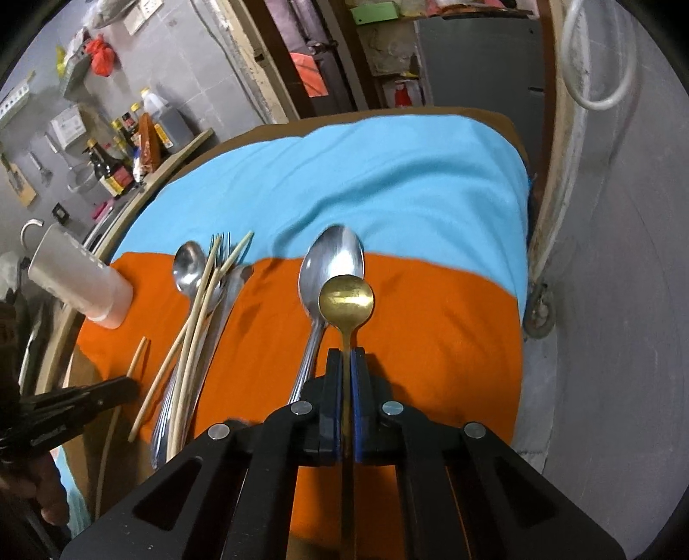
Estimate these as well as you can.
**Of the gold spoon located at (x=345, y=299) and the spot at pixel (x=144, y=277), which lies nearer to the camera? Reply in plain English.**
Between the gold spoon located at (x=345, y=299) and the spot at pixel (x=144, y=277), the one that comes first in depth is the gold spoon located at (x=345, y=299).

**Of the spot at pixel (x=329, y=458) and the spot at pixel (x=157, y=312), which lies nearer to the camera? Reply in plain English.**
Between the spot at pixel (x=329, y=458) and the spot at pixel (x=157, y=312), the one that comes first in depth is the spot at pixel (x=329, y=458).

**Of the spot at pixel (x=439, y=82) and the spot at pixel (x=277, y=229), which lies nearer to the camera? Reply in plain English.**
Between the spot at pixel (x=439, y=82) and the spot at pixel (x=277, y=229), the one that comes first in depth is the spot at pixel (x=277, y=229).

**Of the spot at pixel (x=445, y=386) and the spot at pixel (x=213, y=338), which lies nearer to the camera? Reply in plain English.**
Between the spot at pixel (x=445, y=386) and the spot at pixel (x=213, y=338), the one that comes first in depth is the spot at pixel (x=445, y=386).

